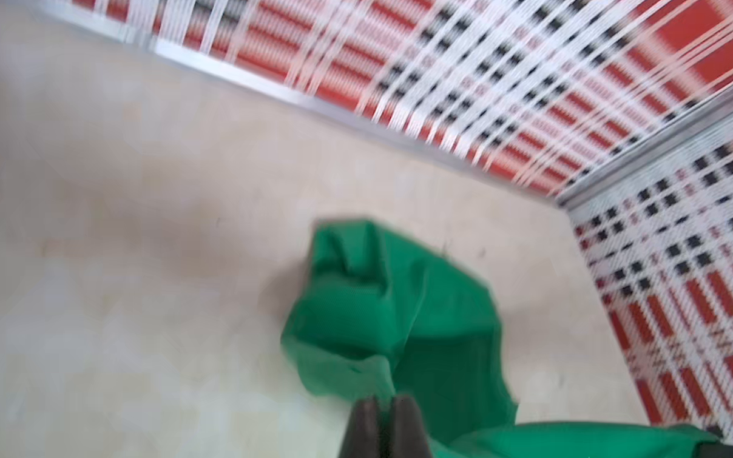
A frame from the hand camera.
depth from camera for point 133,184
Answer in a sentence. -> The z-distance from the camera to point 133,184 is 36.3 centimetres.
Distance of point 260,71 from the lens? Answer in a sentence. -> From where the picture was taken, point 260,71 is about 54.9 centimetres away.
Which one is farther, camera-wise: point 203,153 or point 700,67? Answer in a sentence. -> Between point 203,153 and point 700,67, the greater distance from the camera belongs to point 700,67.
Depth reading at point 191,79? Answer in a sentence. -> The depth at point 191,79 is 44.4 centimetres.
Check the photo: how much farther is point 611,192 than point 628,80? Answer in a sentence. -> Point 611,192 sits deeper in the scene than point 628,80, by 20.4 centimetres.
